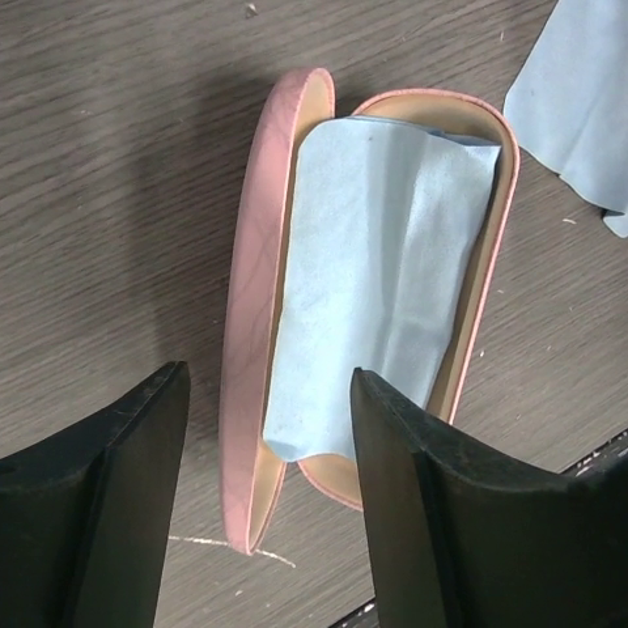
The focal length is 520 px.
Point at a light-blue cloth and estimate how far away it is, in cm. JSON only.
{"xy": [393, 195], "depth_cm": 17.7}
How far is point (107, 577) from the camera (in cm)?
8.0
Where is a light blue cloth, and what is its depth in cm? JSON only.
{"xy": [598, 104], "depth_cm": 22.8}
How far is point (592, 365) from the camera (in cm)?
30.1
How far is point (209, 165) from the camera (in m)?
0.170
